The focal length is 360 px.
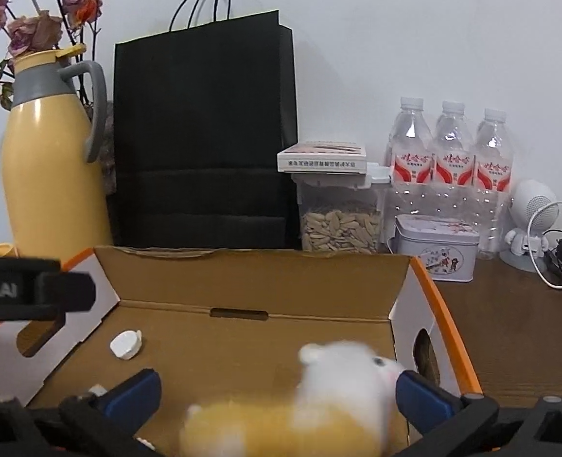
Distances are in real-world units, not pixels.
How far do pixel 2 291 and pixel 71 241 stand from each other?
1.102 ft

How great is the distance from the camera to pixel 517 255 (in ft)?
1.537

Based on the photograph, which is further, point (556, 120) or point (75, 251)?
point (556, 120)

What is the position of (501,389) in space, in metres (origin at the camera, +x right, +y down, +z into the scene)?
(0.178, 0.120, 0.227)

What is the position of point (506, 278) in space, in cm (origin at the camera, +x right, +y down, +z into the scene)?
(30.8, 5.7, 42.3)

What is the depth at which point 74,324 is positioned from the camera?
29.3 centimetres

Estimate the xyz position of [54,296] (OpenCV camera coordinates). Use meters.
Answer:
(-0.079, 0.021, 0.107)

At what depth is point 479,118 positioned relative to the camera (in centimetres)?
47.2

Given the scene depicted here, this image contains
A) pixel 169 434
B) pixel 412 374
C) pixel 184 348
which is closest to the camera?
pixel 412 374

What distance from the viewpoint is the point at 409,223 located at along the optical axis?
1.429ft

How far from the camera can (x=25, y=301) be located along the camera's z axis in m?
0.100

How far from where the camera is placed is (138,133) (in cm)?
47.4

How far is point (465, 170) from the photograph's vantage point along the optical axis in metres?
0.453

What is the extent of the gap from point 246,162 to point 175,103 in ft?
0.426

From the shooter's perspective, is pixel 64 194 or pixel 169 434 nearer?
pixel 169 434

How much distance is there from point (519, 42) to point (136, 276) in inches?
24.68

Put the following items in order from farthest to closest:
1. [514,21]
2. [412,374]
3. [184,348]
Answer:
[514,21] → [184,348] → [412,374]

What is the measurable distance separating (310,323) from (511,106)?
451mm

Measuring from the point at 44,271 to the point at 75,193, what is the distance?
32.4 centimetres

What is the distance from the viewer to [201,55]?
0.426 m

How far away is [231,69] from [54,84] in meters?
0.220

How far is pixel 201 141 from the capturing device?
456 mm
